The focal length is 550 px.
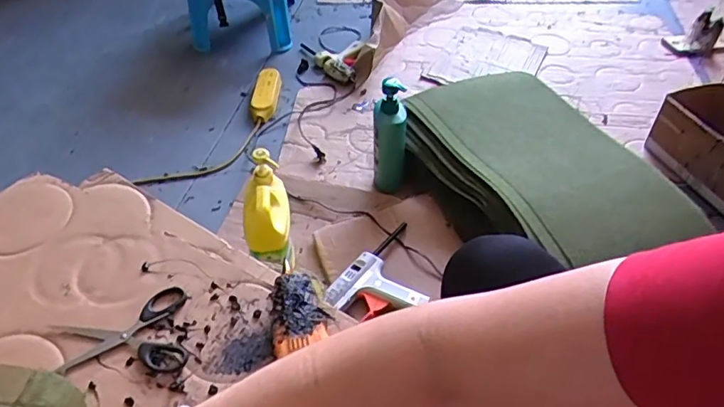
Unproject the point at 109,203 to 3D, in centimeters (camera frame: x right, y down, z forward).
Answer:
(-31.9, 0.0, 69.6)

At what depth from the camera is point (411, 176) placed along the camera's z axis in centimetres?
113.8

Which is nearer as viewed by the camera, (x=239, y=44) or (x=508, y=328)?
(x=508, y=328)

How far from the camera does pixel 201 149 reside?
1.26 meters

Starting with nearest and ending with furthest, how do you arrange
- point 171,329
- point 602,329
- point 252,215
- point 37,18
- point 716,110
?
1. point 602,329
2. point 171,329
3. point 252,215
4. point 716,110
5. point 37,18

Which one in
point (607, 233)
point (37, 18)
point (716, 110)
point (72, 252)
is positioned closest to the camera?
point (72, 252)

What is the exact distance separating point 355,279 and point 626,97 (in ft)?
3.04

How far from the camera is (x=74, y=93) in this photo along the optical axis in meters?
1.39

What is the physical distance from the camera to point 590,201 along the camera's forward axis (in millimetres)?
973

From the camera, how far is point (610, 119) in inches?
53.71

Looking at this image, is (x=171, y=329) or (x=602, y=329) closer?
(x=602, y=329)

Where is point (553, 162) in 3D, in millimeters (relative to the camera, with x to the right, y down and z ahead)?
(352, -75, 1012)

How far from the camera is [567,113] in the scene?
111.2 centimetres

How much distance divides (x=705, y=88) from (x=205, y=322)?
1234 millimetres

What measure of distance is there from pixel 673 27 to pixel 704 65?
0.33m

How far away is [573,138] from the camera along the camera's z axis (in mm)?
1066

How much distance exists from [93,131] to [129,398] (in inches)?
37.46

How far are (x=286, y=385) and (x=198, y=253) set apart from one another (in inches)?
13.05

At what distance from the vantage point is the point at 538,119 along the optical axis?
1098 millimetres

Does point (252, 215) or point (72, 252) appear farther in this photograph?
point (252, 215)

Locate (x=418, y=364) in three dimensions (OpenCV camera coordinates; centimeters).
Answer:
(3.4, 9.5, 32.6)

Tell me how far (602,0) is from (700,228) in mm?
1088

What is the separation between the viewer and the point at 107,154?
1.28m
